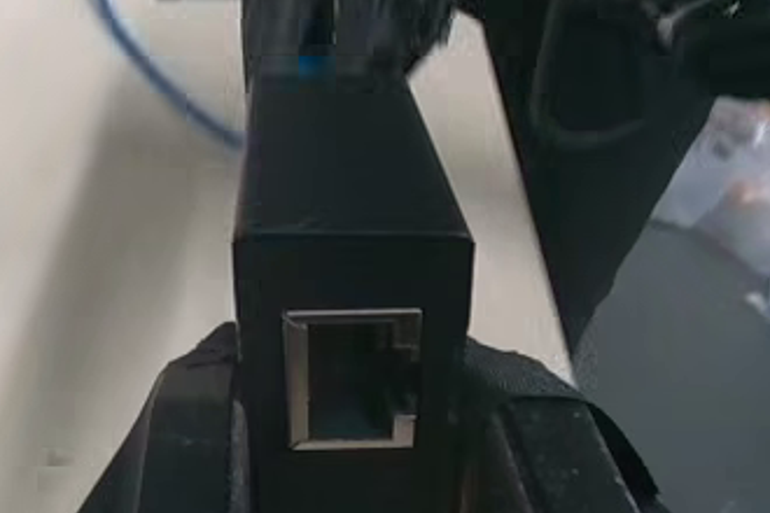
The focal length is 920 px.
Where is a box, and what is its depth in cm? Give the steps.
Position in the image: (353, 423)
Opposite edges: (241, 391), (456, 391)
Apparent span = 456 - 241 = 215 px
Actual span ~ 1.8 cm
Distance = focal length * actual span / apparent span = 920 * 1.8 / 215 = 7.7 cm
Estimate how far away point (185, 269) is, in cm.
29.5
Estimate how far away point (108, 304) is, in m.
0.271
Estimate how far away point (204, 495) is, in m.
0.066
